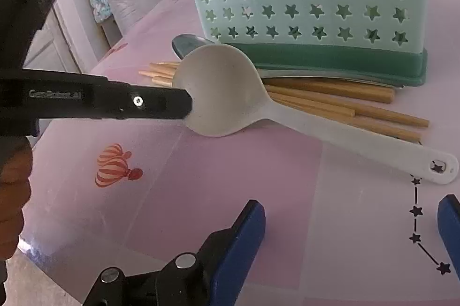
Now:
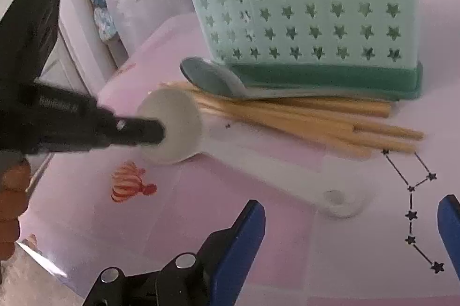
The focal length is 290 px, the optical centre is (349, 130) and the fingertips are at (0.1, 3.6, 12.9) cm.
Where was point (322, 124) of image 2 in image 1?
[321, 109]
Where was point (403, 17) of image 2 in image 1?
out of view
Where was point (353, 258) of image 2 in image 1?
[353, 256]
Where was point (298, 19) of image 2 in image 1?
out of view
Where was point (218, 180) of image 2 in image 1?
[208, 166]
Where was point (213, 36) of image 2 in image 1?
[208, 14]
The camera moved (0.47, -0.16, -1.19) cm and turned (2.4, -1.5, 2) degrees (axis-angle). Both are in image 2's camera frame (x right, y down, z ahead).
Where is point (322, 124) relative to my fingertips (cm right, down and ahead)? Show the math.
Match in image 1: (321, 109)
Lens distortion: small
With the camera's turn undone = (321, 109) rotated by (-2.4, 1.5, -2) degrees = (328, 122)
Shift in x = 328 - 322 = 6 px, too small to triangulate
Depth by eye ~ 18.5 cm
Right of the camera = (x - centre x) * depth / focal length = (322 - 349) * 18.5 / 290 = -1.7 cm
Down from the camera = (y - centre y) * depth / focal length = (124 - 130) * 18.5 / 290 = -0.4 cm
Offset = (right, down, depth) - fingertips = (-1.7, -0.4, 18.5) - (0.1, 3.6, 12.9) = (-1.8, -4.0, 5.6) cm
Would the fingertips close on that exact spot? no
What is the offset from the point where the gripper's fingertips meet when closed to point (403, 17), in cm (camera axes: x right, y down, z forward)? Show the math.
Match in image 1: out of view, so can't triangulate
Depth by eye ~ 17.0 cm
Right of the camera ~ 3.4 cm
Down from the camera ~ -7.1 cm
Offset = (right, down, depth) - fingertips = (3.4, -7.1, 17.0) - (0.1, 3.6, 12.9) = (3.3, -10.7, 4.1) cm
Would the fingertips close on that exact spot? no
